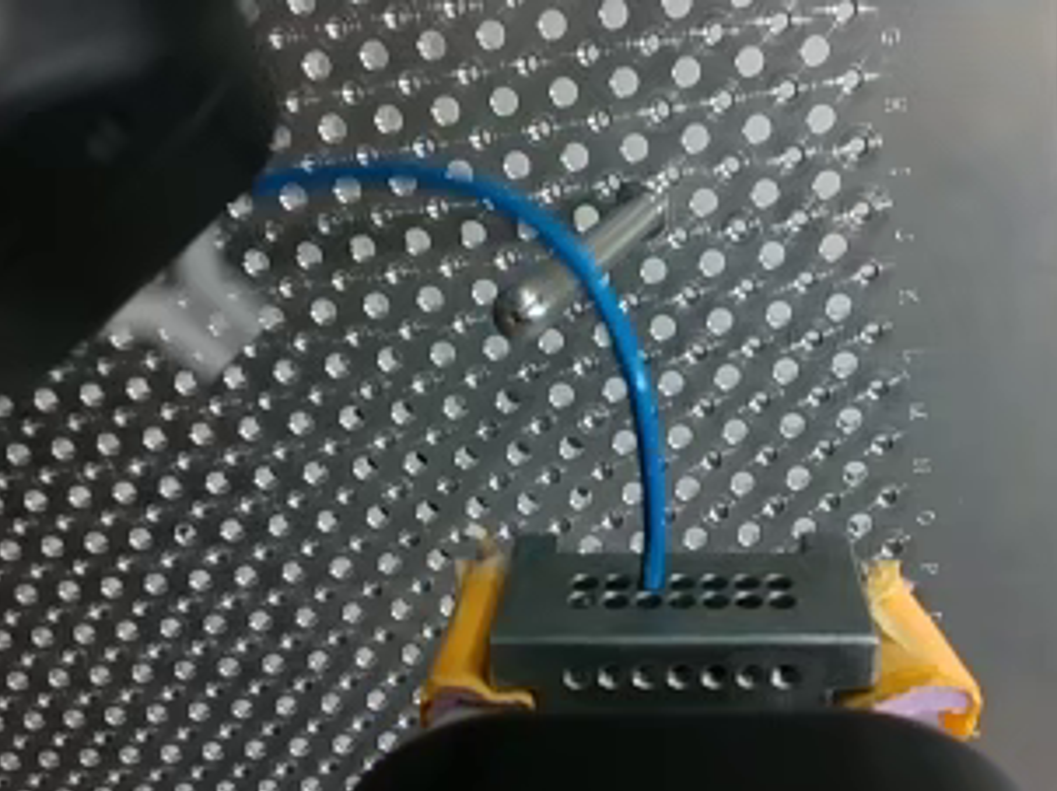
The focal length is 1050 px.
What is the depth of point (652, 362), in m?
0.366
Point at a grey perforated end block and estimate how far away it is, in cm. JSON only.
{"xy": [754, 635], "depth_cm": 11.0}
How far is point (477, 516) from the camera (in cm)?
39.5
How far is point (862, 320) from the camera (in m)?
0.351
